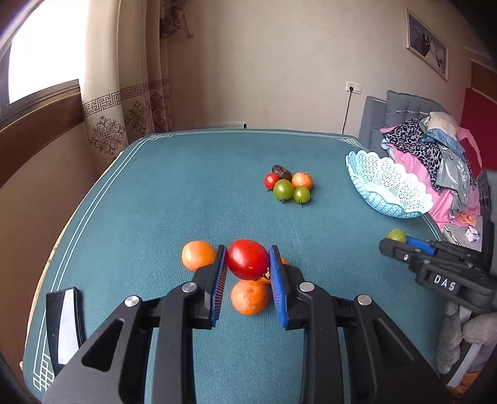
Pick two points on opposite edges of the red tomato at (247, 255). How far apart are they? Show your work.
True span: about 2.4 cm
Edges: (244, 279), (250, 240)
Span in the image = sqrt((250 - 244)^2 + (279 - 240)^2) = 39 px
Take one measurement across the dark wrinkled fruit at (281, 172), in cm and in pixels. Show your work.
True span: about 4.2 cm
Edges: (272, 166), (291, 179)
Span in the image = sqrt((291 - 272)^2 + (179 - 166)^2) = 23 px
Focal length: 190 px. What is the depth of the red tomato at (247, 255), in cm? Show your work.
Depth = focal length * true span / span in the image = 190 * 2.4 / 39 = 11.7 cm
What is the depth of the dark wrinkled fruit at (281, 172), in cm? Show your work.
Depth = focal length * true span / span in the image = 190 * 4.2 / 23 = 34.7 cm
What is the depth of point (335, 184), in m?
0.375
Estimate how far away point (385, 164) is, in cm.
37.6
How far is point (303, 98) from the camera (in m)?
1.363
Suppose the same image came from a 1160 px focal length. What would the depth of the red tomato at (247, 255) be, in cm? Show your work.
Depth = focal length * true span / span in the image = 1160 * 2.4 / 39 = 71.4 cm
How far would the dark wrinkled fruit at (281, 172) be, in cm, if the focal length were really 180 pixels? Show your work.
Depth = focal length * true span / span in the image = 180 * 4.2 / 23 = 32.9 cm
